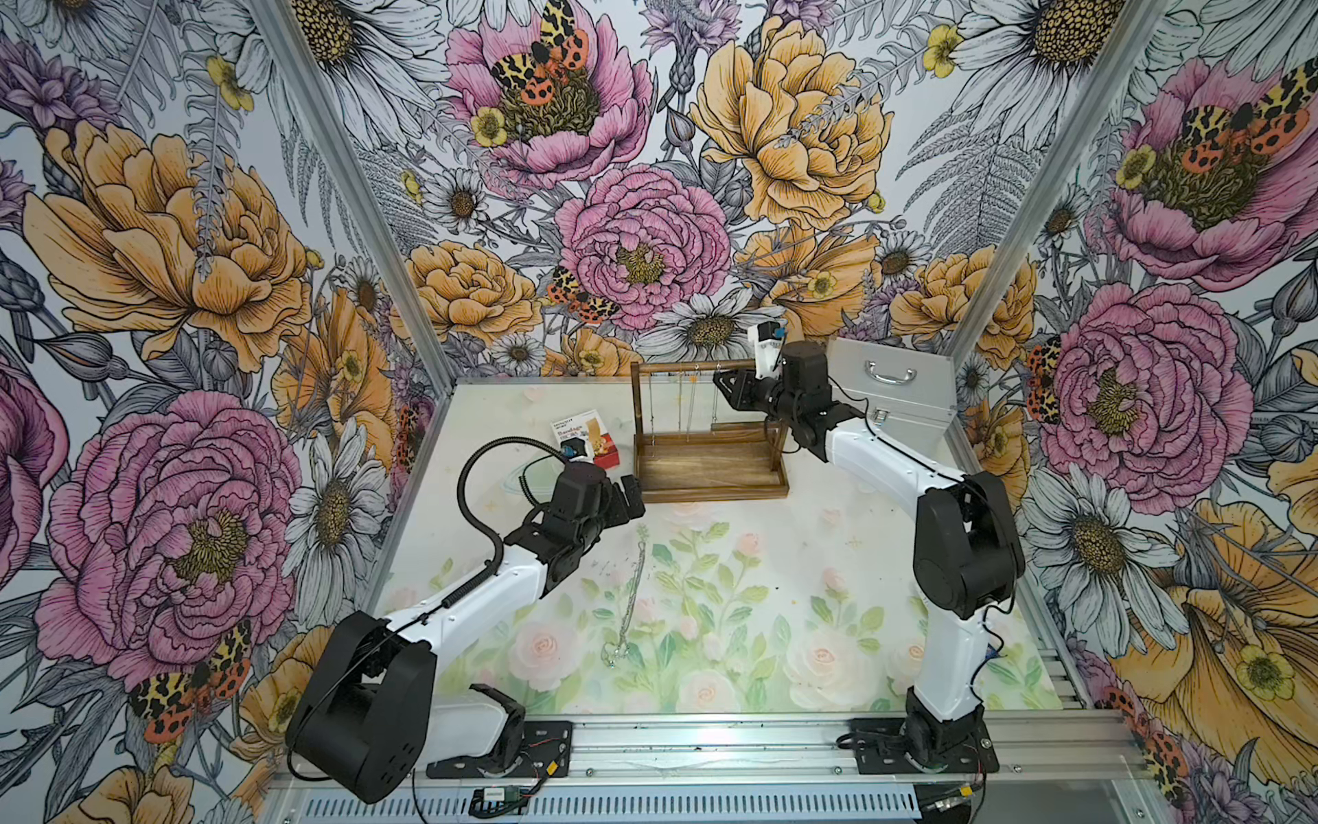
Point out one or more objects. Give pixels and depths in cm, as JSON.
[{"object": "small green circuit board", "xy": [485, 799], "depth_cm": 73.1}, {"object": "aluminium front rail", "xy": [712, 769], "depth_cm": 75.2}]
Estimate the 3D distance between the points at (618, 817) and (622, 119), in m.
1.036
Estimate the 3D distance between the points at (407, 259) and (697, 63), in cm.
65.1
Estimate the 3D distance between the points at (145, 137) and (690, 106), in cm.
68.3
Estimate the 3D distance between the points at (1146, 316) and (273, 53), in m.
1.290
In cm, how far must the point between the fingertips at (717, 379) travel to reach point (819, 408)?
24.0
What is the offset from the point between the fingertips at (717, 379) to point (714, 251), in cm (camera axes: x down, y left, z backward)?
-26.0, -0.3, -9.7
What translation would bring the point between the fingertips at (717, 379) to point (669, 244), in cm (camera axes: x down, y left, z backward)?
-26.9, 8.6, -8.0
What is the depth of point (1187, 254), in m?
0.680
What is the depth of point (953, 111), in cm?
83.9
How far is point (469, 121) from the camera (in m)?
0.846
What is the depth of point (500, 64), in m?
0.789
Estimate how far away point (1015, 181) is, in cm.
92.4
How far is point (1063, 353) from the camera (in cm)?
89.8
